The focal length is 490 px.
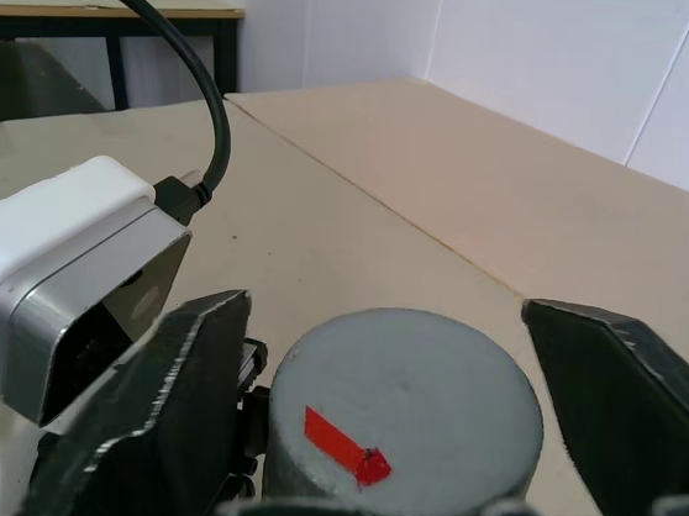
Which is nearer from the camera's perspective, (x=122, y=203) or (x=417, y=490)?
(x=417, y=490)

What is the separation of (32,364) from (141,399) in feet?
0.155

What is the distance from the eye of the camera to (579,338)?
8.3 cm

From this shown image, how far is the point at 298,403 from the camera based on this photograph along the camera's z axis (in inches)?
3.06

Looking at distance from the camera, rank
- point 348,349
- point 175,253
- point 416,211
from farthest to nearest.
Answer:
point 416,211
point 175,253
point 348,349

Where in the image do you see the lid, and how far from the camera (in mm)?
[405, 395], 82 mm

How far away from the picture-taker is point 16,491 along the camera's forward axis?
4.51 inches

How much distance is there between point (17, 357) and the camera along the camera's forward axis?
0.093 meters

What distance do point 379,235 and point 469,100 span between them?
0.507 meters

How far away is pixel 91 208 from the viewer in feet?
0.343

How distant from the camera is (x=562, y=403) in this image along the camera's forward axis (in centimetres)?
9.0

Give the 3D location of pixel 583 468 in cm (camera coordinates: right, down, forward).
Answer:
(4.1, 3.7, 8.3)

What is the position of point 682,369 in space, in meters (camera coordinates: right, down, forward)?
(0.046, 0.015, 0.065)

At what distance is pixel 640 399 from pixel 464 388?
0.088 ft

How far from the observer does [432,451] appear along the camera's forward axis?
74 mm

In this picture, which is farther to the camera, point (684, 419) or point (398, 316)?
point (398, 316)

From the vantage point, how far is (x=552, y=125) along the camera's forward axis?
29.19 inches

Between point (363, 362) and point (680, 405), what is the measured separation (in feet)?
0.155
